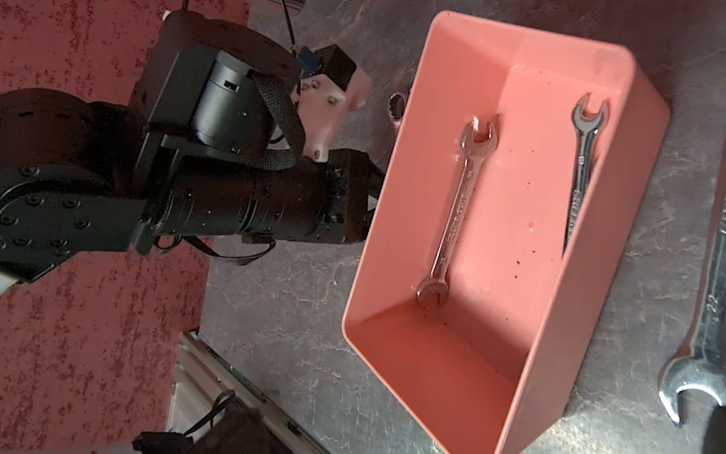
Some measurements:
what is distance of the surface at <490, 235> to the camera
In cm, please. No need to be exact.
37 centimetres
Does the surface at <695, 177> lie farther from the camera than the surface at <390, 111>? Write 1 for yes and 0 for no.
0
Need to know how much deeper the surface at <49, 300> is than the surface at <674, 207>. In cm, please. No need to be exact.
52 centimetres
